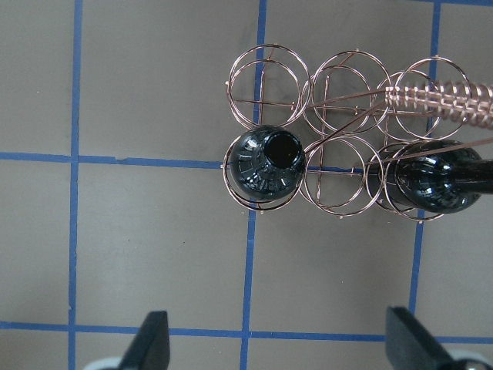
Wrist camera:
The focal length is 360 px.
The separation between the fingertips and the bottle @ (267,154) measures 10.9 centimetres.
